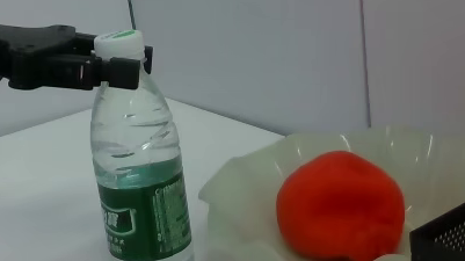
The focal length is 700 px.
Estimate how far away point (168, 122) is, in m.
0.468
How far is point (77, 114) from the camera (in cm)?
93.1
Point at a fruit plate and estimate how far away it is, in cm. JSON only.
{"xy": [440, 173], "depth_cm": 51.3}
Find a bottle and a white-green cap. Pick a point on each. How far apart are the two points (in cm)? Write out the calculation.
Bottle: at (135, 145), depth: about 45.4 cm
White-green cap: at (124, 43), depth: about 44.7 cm
Gap in the image plane: about 6.6 cm
Depth gap = 45.4 - 44.7 = 0.7 cm
Distance = sqrt(gap in the image plane^2 + depth gap^2) = sqrt(6.6^2 + 0.7^2) = 6.6 cm
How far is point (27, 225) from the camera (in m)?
0.626
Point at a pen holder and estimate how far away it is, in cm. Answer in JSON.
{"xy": [463, 240], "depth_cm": 31.1}
